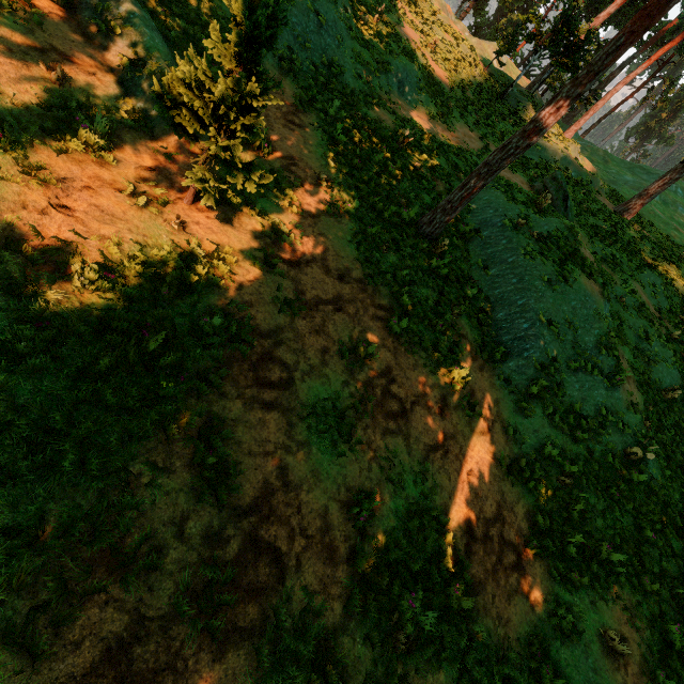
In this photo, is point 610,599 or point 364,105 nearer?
point 610,599

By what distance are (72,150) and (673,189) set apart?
180 ft

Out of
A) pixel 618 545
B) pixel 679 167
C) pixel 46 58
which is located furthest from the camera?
pixel 679 167

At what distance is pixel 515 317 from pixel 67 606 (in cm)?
1241

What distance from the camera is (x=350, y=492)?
607 cm

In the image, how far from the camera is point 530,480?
9.03m

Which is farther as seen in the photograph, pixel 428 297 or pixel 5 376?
pixel 428 297

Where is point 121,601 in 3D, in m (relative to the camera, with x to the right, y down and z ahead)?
(-2.34, 2.75, 3.63)

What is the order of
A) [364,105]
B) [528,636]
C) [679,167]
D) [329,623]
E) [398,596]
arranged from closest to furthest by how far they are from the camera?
1. [329,623]
2. [398,596]
3. [528,636]
4. [364,105]
5. [679,167]

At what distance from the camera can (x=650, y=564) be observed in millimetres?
9219

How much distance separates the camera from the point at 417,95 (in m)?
17.4

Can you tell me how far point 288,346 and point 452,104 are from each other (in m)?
20.3

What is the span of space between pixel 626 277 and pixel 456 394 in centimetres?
1458

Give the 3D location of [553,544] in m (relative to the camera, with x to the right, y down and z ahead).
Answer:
(5.20, 4.99, 8.43)

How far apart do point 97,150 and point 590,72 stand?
10.9 m

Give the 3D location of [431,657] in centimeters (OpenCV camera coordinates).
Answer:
(144, 508, 550)

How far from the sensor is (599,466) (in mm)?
10156

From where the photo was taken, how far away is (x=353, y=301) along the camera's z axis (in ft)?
28.5

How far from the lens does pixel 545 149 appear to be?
79.7ft

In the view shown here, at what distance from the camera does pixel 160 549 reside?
401cm

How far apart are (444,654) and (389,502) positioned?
7.77 ft

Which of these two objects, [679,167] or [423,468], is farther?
[679,167]

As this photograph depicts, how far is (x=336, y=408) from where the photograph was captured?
6.73m
